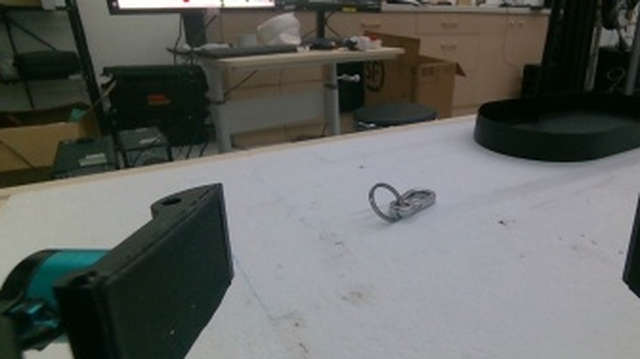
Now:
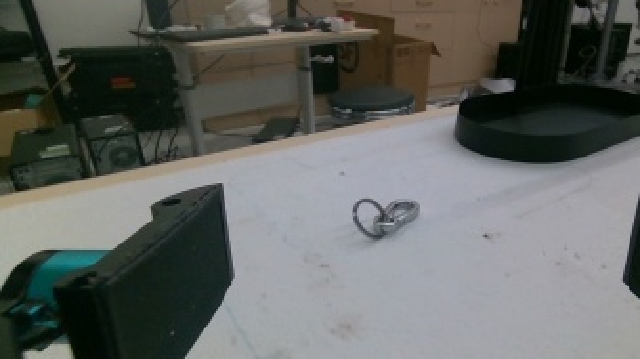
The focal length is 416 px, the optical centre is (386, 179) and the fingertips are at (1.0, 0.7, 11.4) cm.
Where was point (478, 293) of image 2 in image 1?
[491, 270]
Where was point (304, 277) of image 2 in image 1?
[319, 252]
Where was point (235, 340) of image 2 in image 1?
[250, 302]
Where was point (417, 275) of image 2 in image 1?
[430, 254]
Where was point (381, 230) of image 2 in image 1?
[396, 213]
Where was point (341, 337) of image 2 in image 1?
[352, 303]
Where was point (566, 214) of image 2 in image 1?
[584, 206]
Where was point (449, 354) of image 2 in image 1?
[459, 321]
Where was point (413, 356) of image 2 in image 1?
[422, 321]
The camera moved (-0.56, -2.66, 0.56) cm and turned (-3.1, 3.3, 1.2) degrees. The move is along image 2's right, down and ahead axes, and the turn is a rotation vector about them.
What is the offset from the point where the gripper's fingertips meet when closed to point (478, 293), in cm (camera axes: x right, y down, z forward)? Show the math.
In image 1: (491, 270)
Lens distortion: small
With the camera's turn undone = (491, 270) rotated by (3.1, -3.3, -1.2) degrees = (467, 244)
Disparity in y = 244 - 293 = -49 px
Pixels from centre = 244 - 179 = 65 px
Depth = (focal length * move down - pixels from centre * move ahead) / disparity = (416 * (-2.66) - 65 * 0.56) / (-49) = (-1106.56 - 36.4) / (-49) = -1142.96 / (-49) = 23.3 cm
Right of the camera = (x - centre x) * depth / focal length = (478 - 386) * 23.3 / 416 = 5.2 cm
Down from the camera = (y - centre y) * depth / focal length = (293 - 179) * 23.3 / 416 = 6.4 cm
Offset = (right, down, depth) - fingertips = (5.2, 6.4, 23.3) - (1.0, 0.7, 11.4) = (4.2, 5.7, 11.9) cm
Between the fingers? no
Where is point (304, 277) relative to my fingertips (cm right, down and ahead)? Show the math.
In image 1: (319, 252)
Lens distortion: small
With the camera's turn undone = (319, 252) rotated by (3.1, -3.3, -1.2) degrees = (296, 231)
Disparity in y = 231 - 277 = -46 px
Pixels from centre = 231 - 179 = 52 px
Depth = (focal length * move down - pixels from centre * move ahead) / disparity = (416 * (-2.66) - 52 * 0.56) / (-46) = (-1106.56 - 29.12) / (-46) = -1135.68 / (-46) = 24.7 cm
Right of the camera = (x - centre x) * depth / focal length = (304 - 386) * 24.7 / 416 = -4.9 cm
Down from the camera = (y - centre y) * depth / focal length = (277 - 179) * 24.7 / 416 = 5.8 cm
Offset = (right, down, depth) - fingertips = (-4.9, 5.8, 24.7) - (1.0, 0.7, 11.4) = (-5.9, 5.1, 13.3) cm
Between the fingers? no
